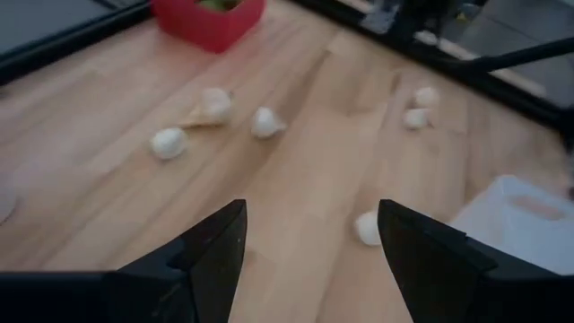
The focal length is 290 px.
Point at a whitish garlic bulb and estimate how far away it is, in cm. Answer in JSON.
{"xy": [168, 143], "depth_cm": 28.5}
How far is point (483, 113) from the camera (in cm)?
53.4
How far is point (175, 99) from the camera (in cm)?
35.2
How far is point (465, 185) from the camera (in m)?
0.396
